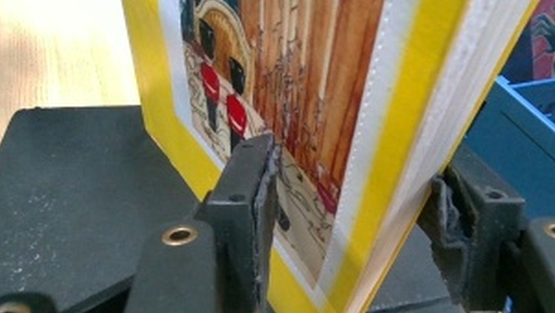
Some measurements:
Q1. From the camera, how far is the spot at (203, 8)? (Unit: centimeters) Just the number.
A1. 10.6

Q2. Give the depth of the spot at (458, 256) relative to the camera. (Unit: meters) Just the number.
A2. 0.072

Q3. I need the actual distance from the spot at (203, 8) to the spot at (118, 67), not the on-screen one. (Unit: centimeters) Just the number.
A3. 23.0

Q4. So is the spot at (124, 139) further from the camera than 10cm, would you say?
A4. Yes

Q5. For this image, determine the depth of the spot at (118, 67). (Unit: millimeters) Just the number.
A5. 311

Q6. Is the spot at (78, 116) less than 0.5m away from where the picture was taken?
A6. Yes

